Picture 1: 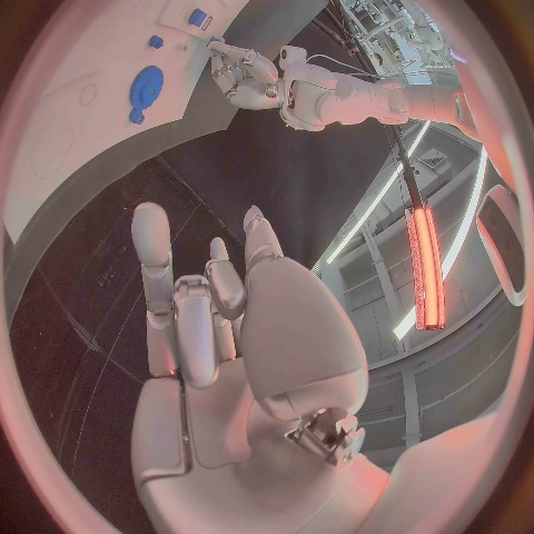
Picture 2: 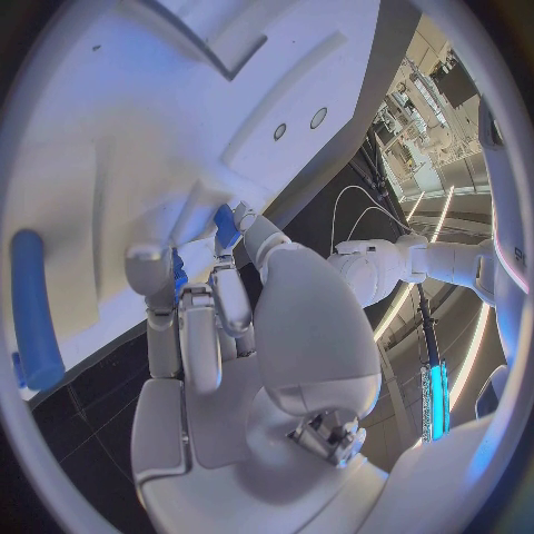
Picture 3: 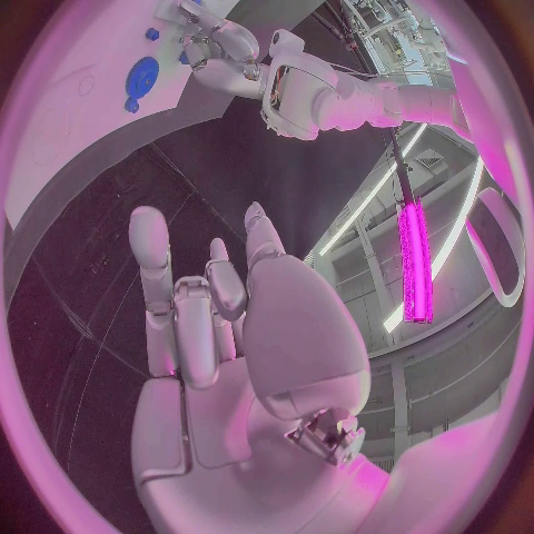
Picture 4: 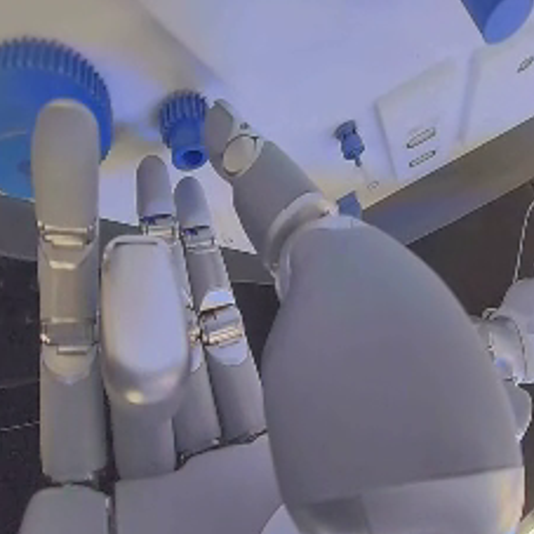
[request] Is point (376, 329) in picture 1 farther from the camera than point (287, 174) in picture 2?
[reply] Yes
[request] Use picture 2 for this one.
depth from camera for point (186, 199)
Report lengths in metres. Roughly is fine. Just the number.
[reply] 0.09
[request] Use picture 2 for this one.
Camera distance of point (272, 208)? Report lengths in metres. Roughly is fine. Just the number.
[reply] 0.27
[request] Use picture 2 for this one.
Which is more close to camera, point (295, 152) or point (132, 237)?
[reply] point (132, 237)
